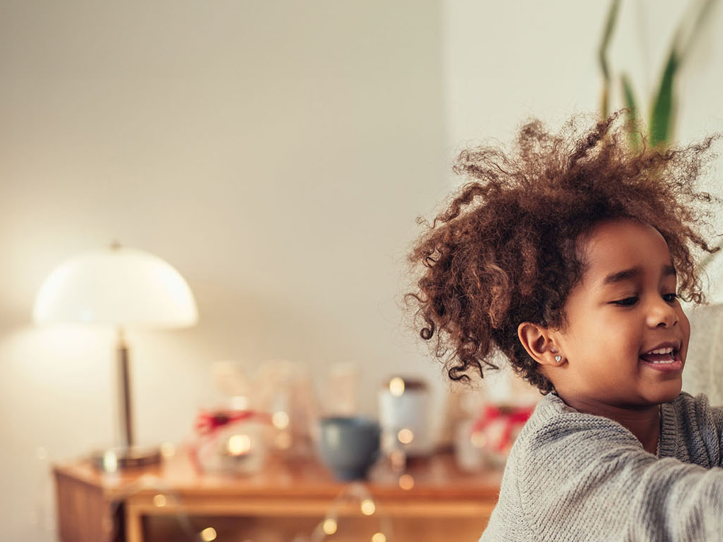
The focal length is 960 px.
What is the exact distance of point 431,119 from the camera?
2.92 metres

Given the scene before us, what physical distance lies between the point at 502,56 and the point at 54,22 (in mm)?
1304

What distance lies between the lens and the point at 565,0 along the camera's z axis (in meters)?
2.67

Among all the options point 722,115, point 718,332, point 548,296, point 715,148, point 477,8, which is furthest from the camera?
point 477,8

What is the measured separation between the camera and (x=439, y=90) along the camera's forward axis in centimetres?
292

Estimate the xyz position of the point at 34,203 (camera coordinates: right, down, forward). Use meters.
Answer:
(-0.94, -0.20, 2.95)

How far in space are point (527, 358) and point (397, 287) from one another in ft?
6.34

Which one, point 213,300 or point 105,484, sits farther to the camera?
point 213,300

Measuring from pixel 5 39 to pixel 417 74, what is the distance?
1.19 meters

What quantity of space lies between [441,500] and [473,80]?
1.34 meters

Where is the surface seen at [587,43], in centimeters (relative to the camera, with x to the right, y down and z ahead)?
(63, -64, 262)

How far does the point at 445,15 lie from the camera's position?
9.57 ft

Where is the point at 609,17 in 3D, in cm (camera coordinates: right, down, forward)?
(66, -68, 248)

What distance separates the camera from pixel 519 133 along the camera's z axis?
1.08 m

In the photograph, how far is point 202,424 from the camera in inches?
97.6

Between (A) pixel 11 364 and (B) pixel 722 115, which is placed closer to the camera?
(B) pixel 722 115

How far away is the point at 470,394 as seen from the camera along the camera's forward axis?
237cm

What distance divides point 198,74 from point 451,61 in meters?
0.75

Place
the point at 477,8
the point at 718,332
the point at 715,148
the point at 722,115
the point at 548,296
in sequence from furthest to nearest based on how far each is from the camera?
the point at 477,8 > the point at 722,115 > the point at 715,148 > the point at 718,332 > the point at 548,296

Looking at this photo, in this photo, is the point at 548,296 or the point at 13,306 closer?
the point at 548,296

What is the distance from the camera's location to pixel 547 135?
3.51 ft

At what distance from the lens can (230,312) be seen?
2.96 metres

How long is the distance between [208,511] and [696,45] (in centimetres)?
159
